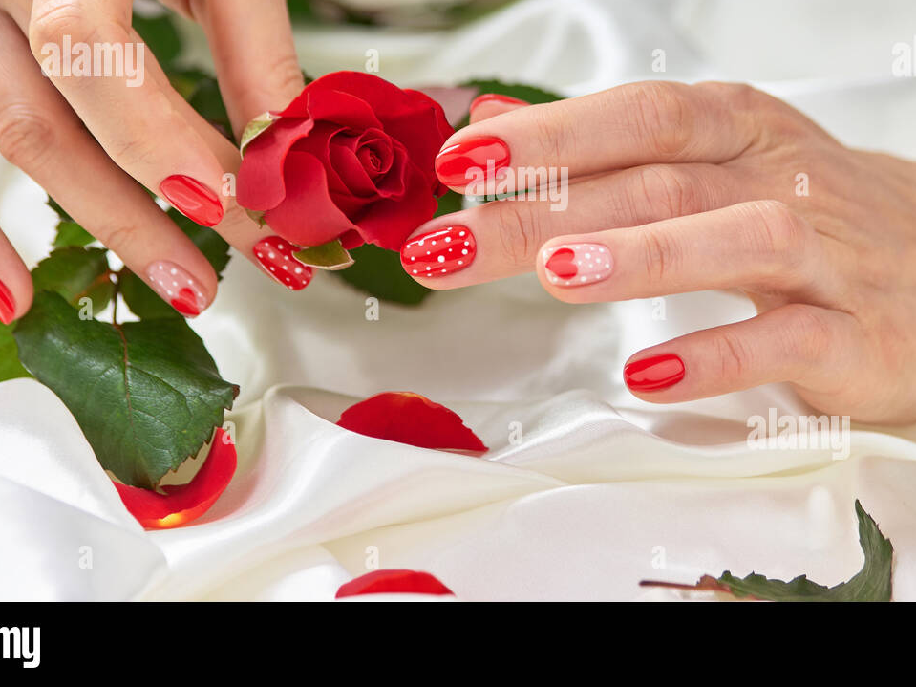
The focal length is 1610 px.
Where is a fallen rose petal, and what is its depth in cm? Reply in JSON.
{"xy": [410, 422], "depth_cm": 34.8}
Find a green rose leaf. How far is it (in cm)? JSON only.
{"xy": [810, 589], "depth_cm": 31.4}
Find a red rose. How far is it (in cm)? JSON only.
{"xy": [346, 164], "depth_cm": 31.2}
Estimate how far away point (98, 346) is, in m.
0.342
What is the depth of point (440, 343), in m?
0.389
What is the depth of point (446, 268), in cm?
32.9
